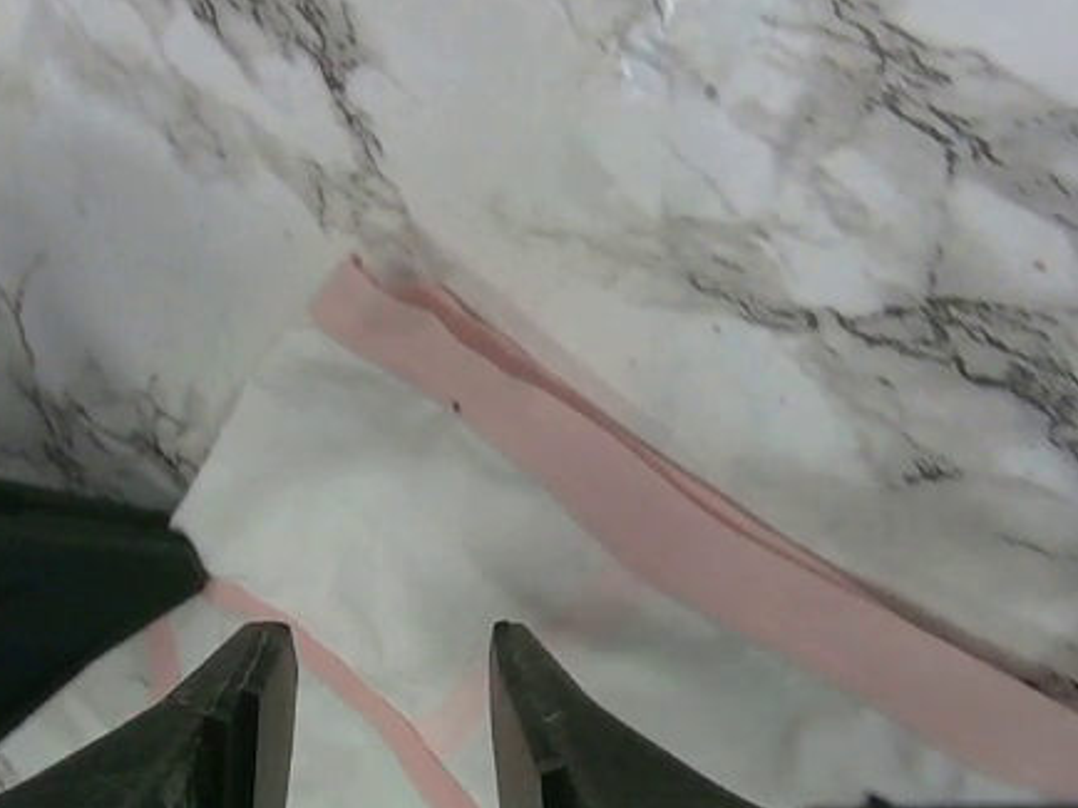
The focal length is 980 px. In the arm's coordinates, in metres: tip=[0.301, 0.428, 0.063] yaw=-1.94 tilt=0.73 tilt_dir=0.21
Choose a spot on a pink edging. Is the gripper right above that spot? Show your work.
Pink edging: at (746, 575)
Where the gripper would land: (506, 561)
Gap right in the image ≈ 0.045 m
Gap up in the image ≈ 0.003 m
Image right, in the arm's axes = (cos(yaw), sin(yaw)) = (cos(-1.94), sin(-1.94)) = (-0.361, -0.933)
Image up, in the arm's axes = (-sin(yaw), cos(yaw)) = (0.933, -0.361)
Move = gap right × image right + gap up × image up = 0.045 × (-0.361, -0.933) + 0.003 × (0.933, -0.361) = (-0.013, -0.043) m
New position = tip + move = (0.301, 0.428) + (-0.013, -0.043) = (0.288, 0.385) m
Distance to move = √((-0.013)² + (-0.043)²) = 0.045 m
Lined up (within 0.02 m)? 0.045 ≥ 0.02, so no
